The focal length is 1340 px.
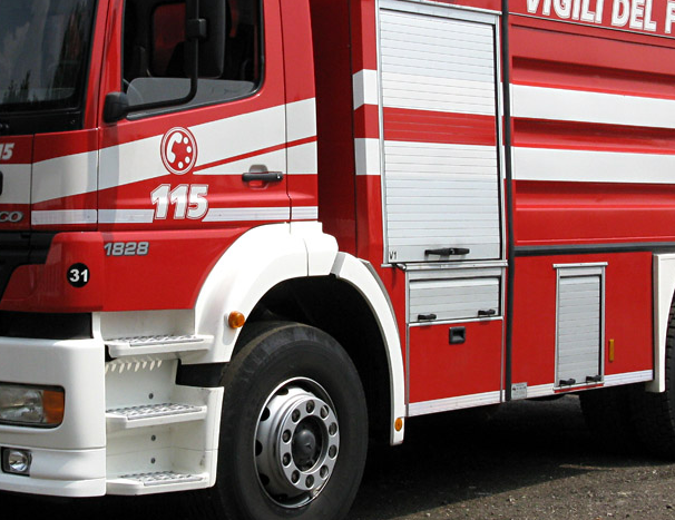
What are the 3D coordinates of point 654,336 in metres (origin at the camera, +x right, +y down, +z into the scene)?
(2.01, 0.49, 8.63)

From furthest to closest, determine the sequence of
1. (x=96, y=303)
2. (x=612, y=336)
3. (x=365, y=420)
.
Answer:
1. (x=612, y=336)
2. (x=365, y=420)
3. (x=96, y=303)

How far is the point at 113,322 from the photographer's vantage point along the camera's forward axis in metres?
5.43

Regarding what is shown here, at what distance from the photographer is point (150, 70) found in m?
5.65

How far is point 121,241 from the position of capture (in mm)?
5424

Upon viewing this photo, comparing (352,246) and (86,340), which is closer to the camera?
(86,340)

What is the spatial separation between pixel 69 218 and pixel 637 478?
4575 mm

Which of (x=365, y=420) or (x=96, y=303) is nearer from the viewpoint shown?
(x=96, y=303)

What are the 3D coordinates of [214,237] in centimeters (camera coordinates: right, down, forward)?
(-54, -10, 585)

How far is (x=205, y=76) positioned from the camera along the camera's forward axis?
18.8ft

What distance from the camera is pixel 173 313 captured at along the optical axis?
5678 millimetres

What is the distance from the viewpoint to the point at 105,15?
214 inches

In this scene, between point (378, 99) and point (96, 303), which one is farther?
point (378, 99)

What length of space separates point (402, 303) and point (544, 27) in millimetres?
2078

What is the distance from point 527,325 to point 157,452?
8.87 feet

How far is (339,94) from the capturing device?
21.5 ft

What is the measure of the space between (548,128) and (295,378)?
2.55 m

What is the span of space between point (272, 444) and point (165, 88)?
5.40ft

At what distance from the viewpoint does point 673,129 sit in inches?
346

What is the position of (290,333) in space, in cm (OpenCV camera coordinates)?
(-22, 34, 614)

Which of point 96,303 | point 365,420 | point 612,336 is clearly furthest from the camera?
point 612,336

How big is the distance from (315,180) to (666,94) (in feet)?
10.9

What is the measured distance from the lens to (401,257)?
676cm
